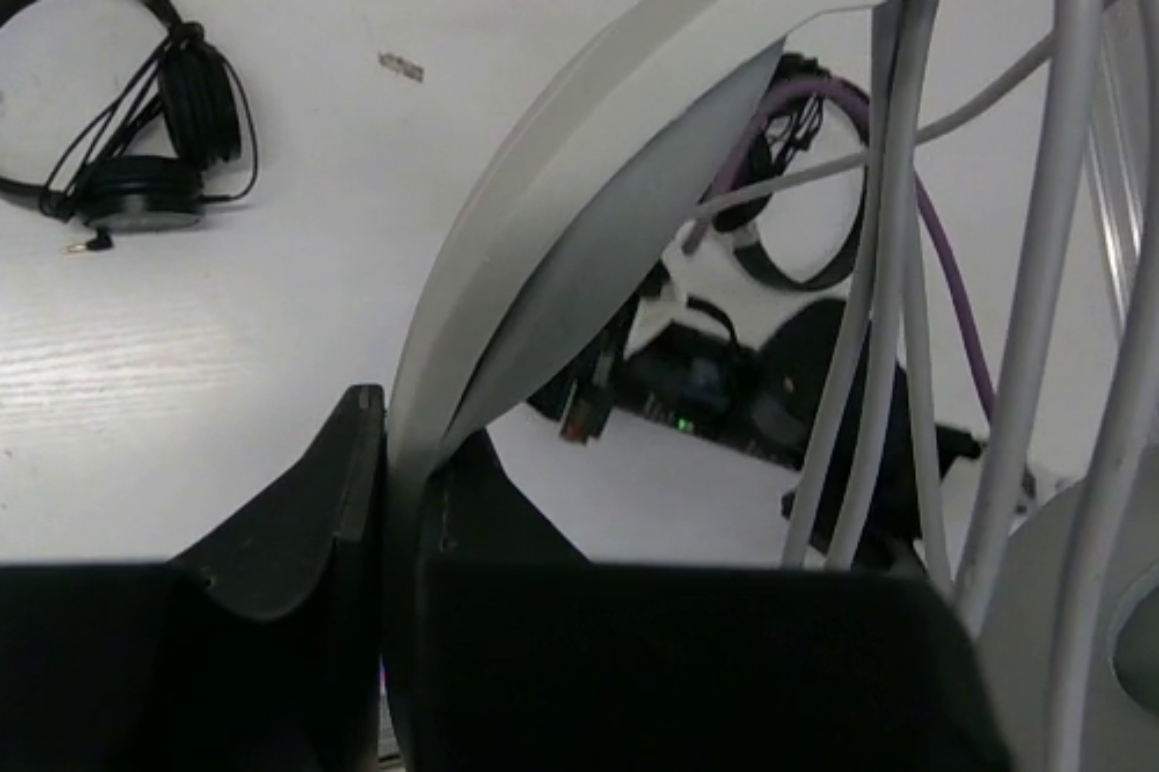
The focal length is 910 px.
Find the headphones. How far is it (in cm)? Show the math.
Location: (119, 191)
Edges: (18, 202), (184, 18)
Apparent span = √((184 − 18)² + (202 − 18)²) = 248 px
Physical span ≈ 13.5 cm
Distance = focal length × physical span ÷ apparent span = 910 × 13.5 ÷ 248 = 49.5 cm
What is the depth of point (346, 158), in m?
0.571
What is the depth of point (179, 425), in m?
0.531
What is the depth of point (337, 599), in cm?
7.1
